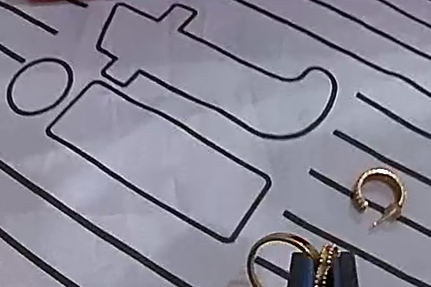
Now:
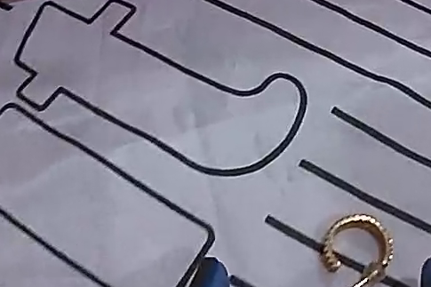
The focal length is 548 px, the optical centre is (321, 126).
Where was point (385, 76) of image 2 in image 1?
[394, 72]
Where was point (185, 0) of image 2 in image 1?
[234, 7]
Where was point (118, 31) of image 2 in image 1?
[184, 29]
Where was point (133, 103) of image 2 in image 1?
[201, 84]
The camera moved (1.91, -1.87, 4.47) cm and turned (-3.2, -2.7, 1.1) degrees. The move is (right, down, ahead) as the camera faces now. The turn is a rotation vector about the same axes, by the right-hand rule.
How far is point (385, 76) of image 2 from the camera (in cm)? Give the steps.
Match in image 1: (394, 72)
Lens distortion: small
With the camera's turn undone = (394, 72) rotated by (3.2, 2.7, -1.1) degrees = (420, 39)
Disparity in y = 39 − 76 = -37 px
Pixels from centre = 39 − 126 = -87 px
Depth = (focal length × move down − pixels from centre × move ahead) ÷ disparity = (548 × (-1.87) − (-87) × 4.47) ÷ (-37) = (-1024.76 − (-388.89)) ÷ (-37) = -635.87 ÷ (-37) = 17.2 cm
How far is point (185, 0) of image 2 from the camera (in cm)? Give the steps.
Match in image 1: (234, 7)
Lens distortion: too large to triangulate
Estimated depth ≈ 17.2 cm
